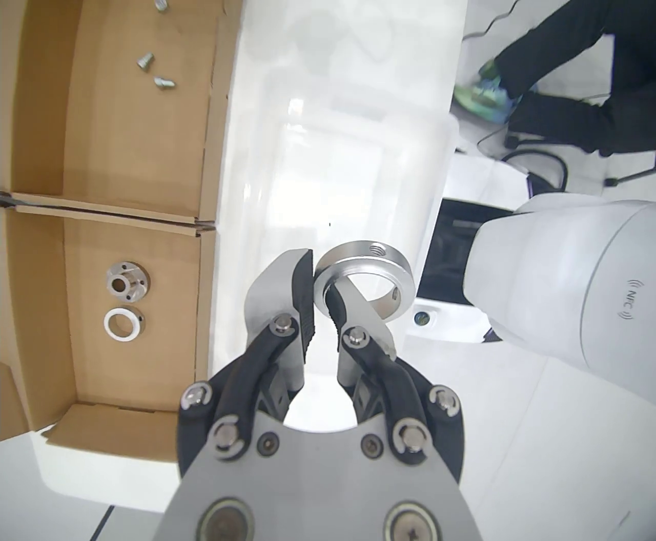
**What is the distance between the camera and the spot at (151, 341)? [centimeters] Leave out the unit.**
35

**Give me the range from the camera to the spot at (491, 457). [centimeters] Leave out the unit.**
144

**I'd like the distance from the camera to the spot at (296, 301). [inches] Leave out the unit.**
4

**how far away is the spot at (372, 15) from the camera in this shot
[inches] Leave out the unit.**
11

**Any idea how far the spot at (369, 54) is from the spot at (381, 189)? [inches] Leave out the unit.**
7

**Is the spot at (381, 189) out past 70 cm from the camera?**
no

